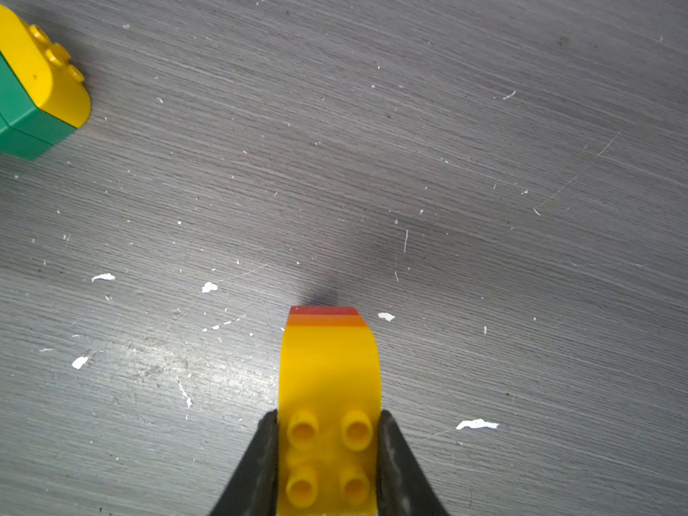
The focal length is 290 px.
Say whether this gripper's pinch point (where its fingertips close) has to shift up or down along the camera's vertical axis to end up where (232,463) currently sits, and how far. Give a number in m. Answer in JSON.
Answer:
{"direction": "down", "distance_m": 0.092}

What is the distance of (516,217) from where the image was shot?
0.233 m

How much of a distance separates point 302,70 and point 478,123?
139mm

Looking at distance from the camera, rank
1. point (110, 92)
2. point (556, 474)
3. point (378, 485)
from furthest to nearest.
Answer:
point (556, 474)
point (110, 92)
point (378, 485)

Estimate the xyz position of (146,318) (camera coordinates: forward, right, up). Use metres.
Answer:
(0.203, -0.144, -0.041)

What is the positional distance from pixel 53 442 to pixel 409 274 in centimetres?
28.4

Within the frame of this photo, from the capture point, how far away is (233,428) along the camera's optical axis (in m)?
0.211

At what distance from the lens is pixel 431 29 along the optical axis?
0.224 metres

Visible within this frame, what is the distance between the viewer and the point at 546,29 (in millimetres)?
234

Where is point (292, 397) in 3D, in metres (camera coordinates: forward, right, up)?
(0.088, -0.016, -0.040)

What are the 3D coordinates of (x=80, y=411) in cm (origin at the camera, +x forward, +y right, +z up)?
(19.9, -19.1, -10.4)

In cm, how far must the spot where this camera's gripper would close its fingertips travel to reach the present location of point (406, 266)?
14.6

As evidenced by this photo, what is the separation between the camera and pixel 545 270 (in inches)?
9.32

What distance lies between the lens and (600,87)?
9.45 inches

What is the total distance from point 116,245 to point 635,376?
0.417 metres

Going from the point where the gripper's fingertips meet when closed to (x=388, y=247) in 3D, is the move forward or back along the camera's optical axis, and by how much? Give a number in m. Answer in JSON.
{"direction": "forward", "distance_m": 0.127}

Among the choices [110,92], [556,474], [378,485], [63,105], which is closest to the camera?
[378,485]

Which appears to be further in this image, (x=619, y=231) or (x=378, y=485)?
(x=619, y=231)

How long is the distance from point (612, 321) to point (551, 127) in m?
0.154

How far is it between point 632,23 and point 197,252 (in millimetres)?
380

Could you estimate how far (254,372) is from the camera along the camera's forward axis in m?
0.212

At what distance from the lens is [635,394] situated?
24.8 centimetres

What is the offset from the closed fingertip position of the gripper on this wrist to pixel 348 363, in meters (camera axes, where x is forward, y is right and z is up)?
(-0.003, 0.005, 0.020)

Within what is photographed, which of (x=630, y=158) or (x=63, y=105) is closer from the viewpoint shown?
(x=63, y=105)

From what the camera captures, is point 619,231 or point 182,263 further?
point 619,231

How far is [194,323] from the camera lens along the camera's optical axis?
20.7 centimetres

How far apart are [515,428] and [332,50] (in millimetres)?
308
